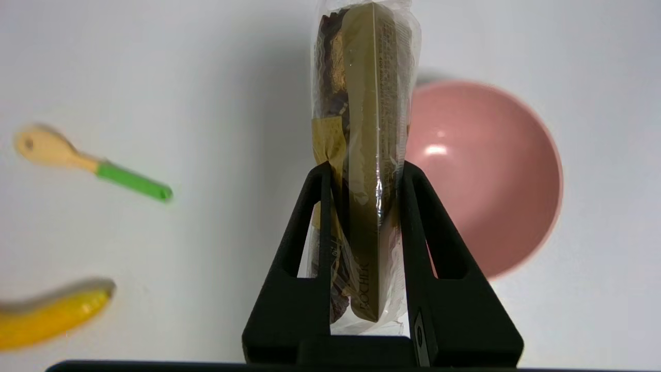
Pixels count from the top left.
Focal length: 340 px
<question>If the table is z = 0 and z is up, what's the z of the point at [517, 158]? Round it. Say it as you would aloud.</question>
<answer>four centimetres</answer>
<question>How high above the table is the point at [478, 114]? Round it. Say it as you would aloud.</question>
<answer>four centimetres</answer>
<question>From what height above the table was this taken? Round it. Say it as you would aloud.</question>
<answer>thirty-three centimetres</answer>
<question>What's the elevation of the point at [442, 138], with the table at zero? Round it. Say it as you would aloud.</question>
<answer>two centimetres</answer>
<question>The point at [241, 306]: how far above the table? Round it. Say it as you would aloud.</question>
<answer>zero centimetres</answer>
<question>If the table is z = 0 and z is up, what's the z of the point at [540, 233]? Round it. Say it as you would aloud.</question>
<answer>seven centimetres</answer>
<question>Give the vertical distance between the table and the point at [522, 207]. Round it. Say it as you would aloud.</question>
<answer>five centimetres</answer>
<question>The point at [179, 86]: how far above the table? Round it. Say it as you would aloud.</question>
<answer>zero centimetres</answer>
